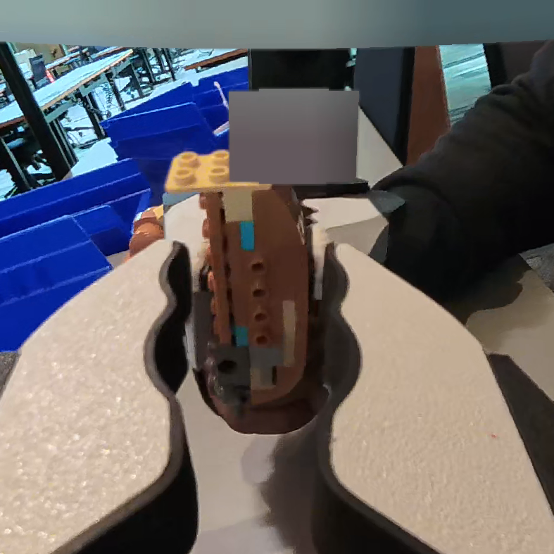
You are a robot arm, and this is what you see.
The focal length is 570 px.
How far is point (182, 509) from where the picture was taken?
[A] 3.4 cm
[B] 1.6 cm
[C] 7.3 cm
[C]
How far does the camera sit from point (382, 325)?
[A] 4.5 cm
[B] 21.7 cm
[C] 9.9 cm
[C]
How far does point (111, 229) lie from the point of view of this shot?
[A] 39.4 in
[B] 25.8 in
[B]
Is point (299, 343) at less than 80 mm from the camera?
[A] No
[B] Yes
[A]
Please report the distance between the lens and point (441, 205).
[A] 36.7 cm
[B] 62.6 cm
[A]
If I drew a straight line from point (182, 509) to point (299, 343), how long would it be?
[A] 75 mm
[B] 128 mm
[A]
